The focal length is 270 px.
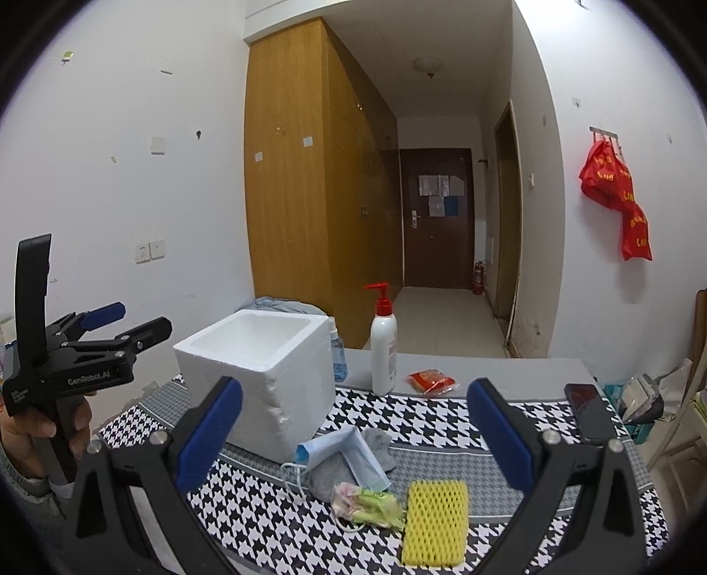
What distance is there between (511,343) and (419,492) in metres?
2.04

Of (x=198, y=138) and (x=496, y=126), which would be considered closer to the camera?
(x=198, y=138)

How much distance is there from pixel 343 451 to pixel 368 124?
2561 mm

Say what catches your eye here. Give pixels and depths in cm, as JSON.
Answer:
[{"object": "box", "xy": [261, 367], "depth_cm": 27.4}]

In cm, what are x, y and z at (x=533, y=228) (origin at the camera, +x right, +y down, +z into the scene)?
(118.5, -48.2, 146.2)

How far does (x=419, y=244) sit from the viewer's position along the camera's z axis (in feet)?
12.41

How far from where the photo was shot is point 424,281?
12.838 ft

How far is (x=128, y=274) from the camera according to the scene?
2.918 feet

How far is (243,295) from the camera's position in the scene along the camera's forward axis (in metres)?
1.69

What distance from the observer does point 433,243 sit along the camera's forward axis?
3714mm

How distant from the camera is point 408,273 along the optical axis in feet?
12.99

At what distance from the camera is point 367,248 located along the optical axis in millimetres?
2234

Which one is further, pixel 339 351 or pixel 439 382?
pixel 339 351

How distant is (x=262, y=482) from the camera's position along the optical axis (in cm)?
28.4

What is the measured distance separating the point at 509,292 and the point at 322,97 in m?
2.48

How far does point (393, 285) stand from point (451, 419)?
2.95m

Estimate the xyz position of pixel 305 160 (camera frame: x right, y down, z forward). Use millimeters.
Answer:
(-281, -817, 1404)

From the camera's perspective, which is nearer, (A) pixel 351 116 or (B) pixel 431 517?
(B) pixel 431 517
